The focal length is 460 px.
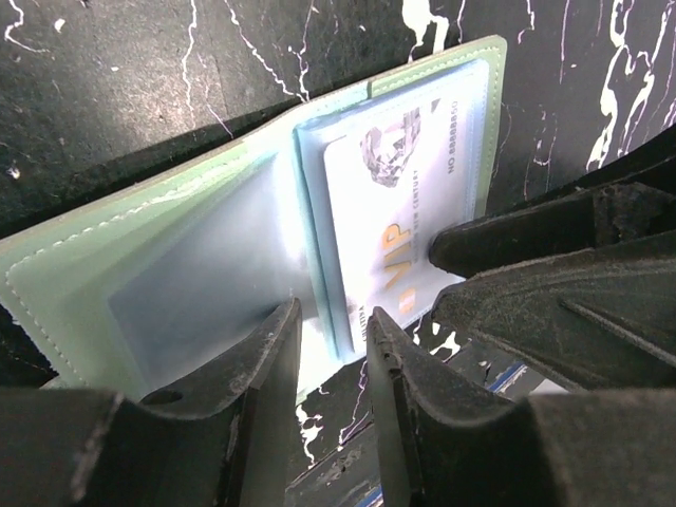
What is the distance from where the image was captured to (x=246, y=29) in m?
0.106

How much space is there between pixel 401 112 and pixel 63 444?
0.393ft

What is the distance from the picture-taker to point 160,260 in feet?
0.367

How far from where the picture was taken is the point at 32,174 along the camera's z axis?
0.297 feet

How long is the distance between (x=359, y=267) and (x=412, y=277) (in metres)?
0.030

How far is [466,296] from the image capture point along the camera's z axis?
0.427 ft

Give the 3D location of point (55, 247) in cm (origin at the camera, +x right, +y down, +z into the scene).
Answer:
(-6.0, -0.1, 9.6)

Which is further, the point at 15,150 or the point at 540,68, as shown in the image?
the point at 540,68

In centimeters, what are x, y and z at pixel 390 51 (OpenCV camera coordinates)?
(1.6, -6.0, 13.5)

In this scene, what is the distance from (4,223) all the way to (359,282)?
0.098m

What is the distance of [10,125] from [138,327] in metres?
0.054

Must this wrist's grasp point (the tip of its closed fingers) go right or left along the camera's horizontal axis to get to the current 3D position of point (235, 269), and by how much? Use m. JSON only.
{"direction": "left", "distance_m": 0.026}

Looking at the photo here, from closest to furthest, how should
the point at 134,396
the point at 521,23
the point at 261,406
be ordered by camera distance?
1. the point at 261,406
2. the point at 134,396
3. the point at 521,23

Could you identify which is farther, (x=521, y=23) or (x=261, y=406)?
(x=521, y=23)

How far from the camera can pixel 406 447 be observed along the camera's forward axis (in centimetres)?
6.3

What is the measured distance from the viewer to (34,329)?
9.9 centimetres

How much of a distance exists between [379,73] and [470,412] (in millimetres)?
103

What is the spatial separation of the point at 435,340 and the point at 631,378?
104mm

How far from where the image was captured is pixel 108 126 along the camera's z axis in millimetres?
96

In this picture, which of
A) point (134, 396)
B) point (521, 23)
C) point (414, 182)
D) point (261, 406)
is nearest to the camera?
point (261, 406)

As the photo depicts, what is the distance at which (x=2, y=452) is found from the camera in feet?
0.100

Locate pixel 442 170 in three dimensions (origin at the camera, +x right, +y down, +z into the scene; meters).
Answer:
(0.035, -0.028, 0.153)

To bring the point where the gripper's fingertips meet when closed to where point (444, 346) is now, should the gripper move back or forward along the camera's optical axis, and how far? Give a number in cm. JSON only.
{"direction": "forward", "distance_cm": 8.8}

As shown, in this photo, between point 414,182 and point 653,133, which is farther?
point 653,133

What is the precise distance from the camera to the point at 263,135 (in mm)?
117

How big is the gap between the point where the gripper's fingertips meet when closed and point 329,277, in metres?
0.012

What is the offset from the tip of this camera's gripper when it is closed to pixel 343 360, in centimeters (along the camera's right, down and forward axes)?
(0.5, 2.2, 2.4)
